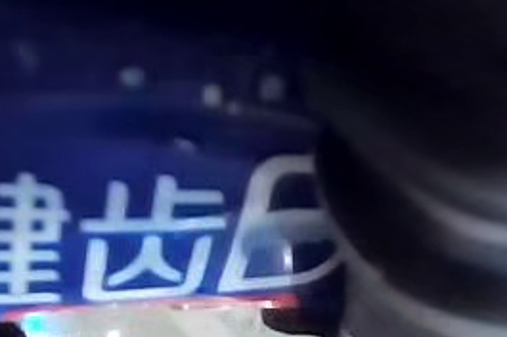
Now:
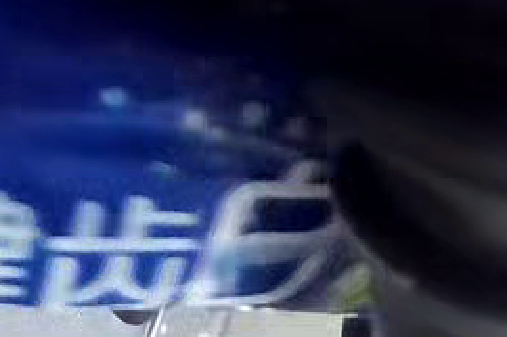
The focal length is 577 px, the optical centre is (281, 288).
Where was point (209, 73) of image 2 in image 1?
on the gripper
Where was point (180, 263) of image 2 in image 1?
on the gripper
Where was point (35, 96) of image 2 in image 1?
on the gripper
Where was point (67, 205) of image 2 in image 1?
on the gripper
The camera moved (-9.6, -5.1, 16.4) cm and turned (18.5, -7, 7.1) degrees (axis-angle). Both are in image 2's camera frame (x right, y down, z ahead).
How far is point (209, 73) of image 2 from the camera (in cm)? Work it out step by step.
In image 1: it moves with the camera, so can't triangulate
Estimated depth ≈ 7.2 cm
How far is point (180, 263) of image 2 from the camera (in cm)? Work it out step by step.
In image 1: it moves with the camera, so can't triangulate
Estimated depth ≈ 10.0 cm
